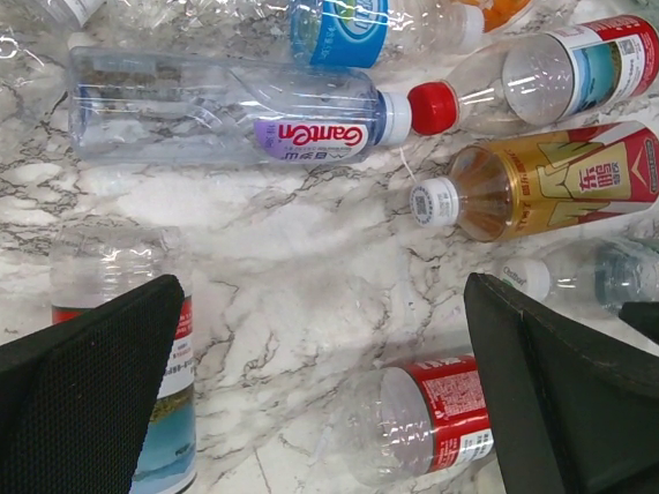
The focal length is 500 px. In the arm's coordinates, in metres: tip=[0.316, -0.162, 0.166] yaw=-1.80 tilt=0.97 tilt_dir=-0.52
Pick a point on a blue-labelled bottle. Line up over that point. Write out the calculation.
Blue-labelled bottle: pixel (173, 110)
Spot straight below the gripper: (228, 263)
Error right in the picture: about -0.033 m
Error up in the picture: about 0.087 m
Picture right, in the arm's axes = (cos(yaw), sin(yaw)) = (cos(-1.80), sin(-1.80)) = (-0.227, -0.974)
Picture up, in the arm's axes = (-sin(yaw), cos(yaw)) = (0.974, -0.227)
Move = error right * picture right + error up * picture up = -0.033 * (-0.227, -0.974) + 0.087 * (0.974, -0.227) = (0.092, 0.012) m
Target = tip + move = (0.316, -0.162) + (0.092, 0.012) = (0.408, -0.150) m
Length of the move = sqrt(0.092^2 + 0.012^2) = 0.093 m
Lined up to begin with (within 0.02 m)? 0.093 >= 0.02, so no
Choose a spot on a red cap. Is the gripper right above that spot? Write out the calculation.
Red cap: pixel (432, 96)
Spot straight below the gripper: (228, 263)
Error right in the picture: about 0.114 m
Error up in the picture: about 0.100 m
Picture right, in the arm's axes = (cos(yaw), sin(yaw)) = (cos(-1.80), sin(-1.80)) = (-0.227, -0.974)
Picture up, in the arm's axes = (-sin(yaw), cos(yaw)) = (0.974, -0.227)
Move = error right * picture right + error up * picture up = 0.114 * (-0.227, -0.974) + 0.100 * (0.974, -0.227) = (0.072, -0.134) m
Target = tip + move = (0.316, -0.162) + (0.072, -0.134) = (0.388, -0.296) m
Length of the move = sqrt(0.072^2 + (-0.134)^2) = 0.152 m
Lined up (within 0.02 m)? 0.152 >= 0.02, so no
